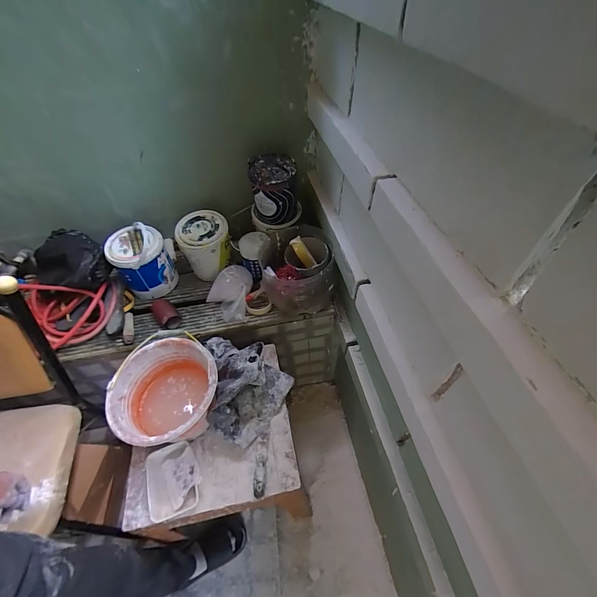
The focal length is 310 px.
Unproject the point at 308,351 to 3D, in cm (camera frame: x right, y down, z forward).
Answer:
(3.9, 20.5, 119.6)

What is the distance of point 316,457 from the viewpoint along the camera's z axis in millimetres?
1228

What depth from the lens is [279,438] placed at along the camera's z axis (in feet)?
2.839

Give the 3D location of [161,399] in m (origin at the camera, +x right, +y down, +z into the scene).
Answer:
(-0.391, 0.289, 0.880)

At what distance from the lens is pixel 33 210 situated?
3.231ft

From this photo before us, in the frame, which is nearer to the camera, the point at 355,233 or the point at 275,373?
the point at 355,233

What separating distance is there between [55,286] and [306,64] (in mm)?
990

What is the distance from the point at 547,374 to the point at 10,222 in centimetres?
140.7

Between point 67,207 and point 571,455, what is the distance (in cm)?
131.9

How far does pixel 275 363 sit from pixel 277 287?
262 millimetres

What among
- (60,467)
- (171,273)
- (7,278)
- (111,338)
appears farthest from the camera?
(171,273)

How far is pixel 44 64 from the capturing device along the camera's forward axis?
78.7 centimetres

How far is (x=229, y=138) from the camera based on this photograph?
3.324 feet

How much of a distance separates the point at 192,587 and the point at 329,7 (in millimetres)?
1612

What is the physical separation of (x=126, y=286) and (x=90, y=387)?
1.306ft

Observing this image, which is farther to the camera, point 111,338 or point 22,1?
point 111,338

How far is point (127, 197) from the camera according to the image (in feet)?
3.842

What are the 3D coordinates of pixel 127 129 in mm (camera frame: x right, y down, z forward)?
(-541, -534, 978)

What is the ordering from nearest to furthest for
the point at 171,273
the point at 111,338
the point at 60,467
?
the point at 60,467
the point at 111,338
the point at 171,273

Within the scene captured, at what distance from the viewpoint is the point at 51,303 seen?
103.7 cm

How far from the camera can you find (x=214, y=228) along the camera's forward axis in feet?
3.381

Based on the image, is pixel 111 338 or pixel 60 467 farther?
pixel 111 338

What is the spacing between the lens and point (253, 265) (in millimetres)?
1061
